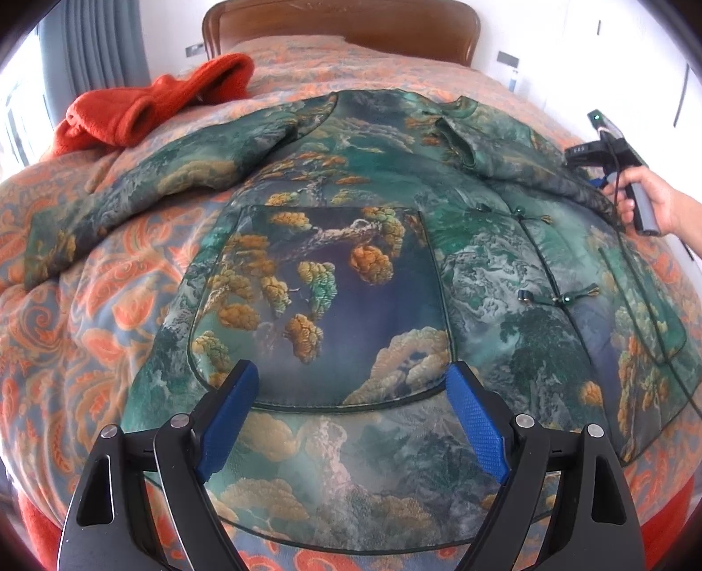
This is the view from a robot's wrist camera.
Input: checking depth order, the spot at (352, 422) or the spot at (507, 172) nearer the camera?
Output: spot at (352, 422)
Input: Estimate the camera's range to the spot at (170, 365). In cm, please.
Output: 11.9
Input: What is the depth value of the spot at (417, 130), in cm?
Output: 34.6
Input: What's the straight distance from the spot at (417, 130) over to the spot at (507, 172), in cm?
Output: 14.8
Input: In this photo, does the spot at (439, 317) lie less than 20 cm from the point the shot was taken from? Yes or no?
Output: yes
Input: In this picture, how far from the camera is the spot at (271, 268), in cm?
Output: 16.0
